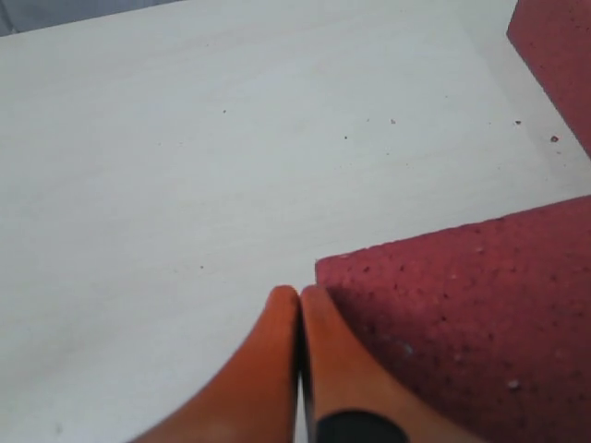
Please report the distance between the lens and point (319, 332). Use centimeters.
9.0 centimeters.
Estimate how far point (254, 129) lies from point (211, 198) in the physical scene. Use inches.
1.7 inches.
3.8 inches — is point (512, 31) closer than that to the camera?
No.
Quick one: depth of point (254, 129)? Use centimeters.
22.2 centimeters.
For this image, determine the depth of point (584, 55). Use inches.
7.5 inches.
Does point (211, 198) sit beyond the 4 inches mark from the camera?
Yes.
